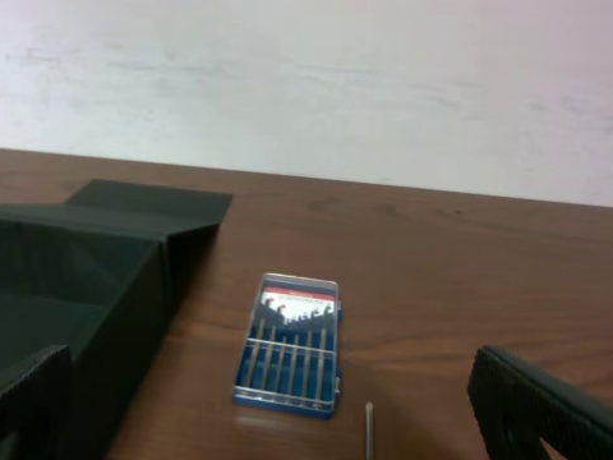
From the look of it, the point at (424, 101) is fifty-four centimetres from the camera.
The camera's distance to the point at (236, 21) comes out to fifty centimetres.
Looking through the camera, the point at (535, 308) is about forty-one centimetres away.
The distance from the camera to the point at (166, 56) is fifty-three centimetres.
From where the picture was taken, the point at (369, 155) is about fifty-eight centimetres away.
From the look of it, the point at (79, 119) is fifty-eight centimetres from the camera.
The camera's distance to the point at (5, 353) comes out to twenty-nine centimetres.
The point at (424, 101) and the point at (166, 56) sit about thirty-four centimetres from each other.
